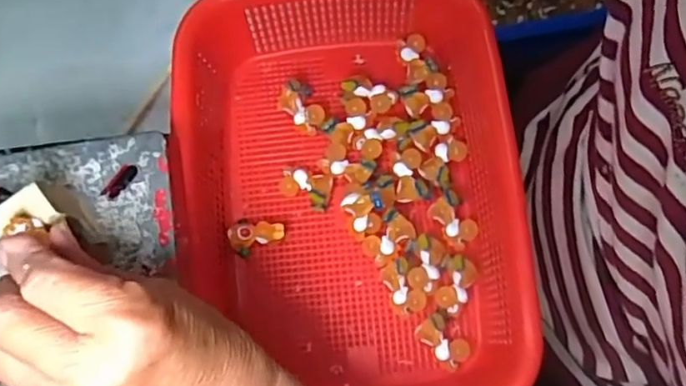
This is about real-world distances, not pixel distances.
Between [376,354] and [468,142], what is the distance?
5.45 inches

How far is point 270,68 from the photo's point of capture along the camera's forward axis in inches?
15.91

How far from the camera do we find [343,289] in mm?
371

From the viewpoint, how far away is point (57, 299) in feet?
0.729

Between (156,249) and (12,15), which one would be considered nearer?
(156,249)

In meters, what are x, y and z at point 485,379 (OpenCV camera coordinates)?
(0.074, 0.097, 0.323)

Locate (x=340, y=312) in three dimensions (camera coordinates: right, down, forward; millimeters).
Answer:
(-1, 70, 368)

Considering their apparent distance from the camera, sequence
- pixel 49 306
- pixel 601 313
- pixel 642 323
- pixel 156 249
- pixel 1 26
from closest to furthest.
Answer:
pixel 49 306
pixel 156 249
pixel 642 323
pixel 601 313
pixel 1 26

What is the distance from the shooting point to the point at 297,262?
0.376 meters

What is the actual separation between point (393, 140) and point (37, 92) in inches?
9.29

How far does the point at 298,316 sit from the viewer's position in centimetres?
36.8

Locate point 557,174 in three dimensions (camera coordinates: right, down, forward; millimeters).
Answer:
(142, -12, 408)

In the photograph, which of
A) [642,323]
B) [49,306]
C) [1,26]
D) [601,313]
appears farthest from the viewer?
[1,26]

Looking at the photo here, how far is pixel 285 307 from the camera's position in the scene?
370 millimetres

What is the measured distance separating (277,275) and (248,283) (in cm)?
1.8

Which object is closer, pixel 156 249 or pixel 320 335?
pixel 156 249

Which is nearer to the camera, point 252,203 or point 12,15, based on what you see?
point 252,203

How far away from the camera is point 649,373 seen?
36.7 cm

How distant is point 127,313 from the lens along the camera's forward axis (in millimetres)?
220

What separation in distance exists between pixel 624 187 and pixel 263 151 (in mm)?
212

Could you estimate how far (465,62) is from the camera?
1.230 feet

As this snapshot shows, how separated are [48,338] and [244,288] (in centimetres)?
15.9
